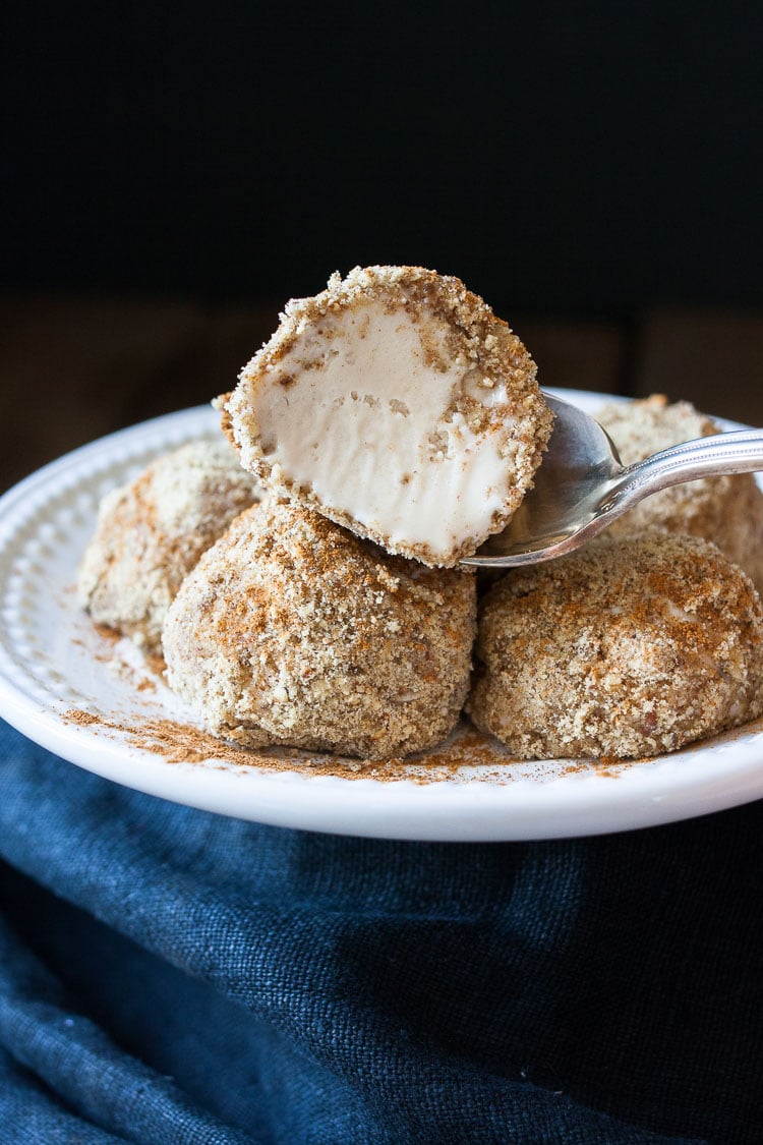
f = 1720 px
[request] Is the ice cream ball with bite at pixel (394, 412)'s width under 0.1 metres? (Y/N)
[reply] Y
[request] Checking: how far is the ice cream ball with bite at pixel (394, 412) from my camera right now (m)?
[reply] Estimated at 0.303 metres.
